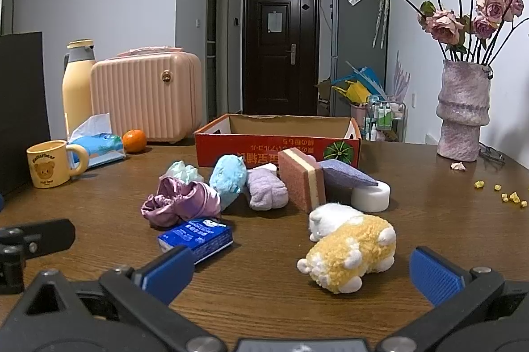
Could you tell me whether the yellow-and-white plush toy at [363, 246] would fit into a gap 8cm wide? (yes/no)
yes
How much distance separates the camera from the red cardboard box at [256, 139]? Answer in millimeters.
635mm
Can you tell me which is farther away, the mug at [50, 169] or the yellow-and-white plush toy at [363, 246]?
the mug
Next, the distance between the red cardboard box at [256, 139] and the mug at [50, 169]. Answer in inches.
16.9in
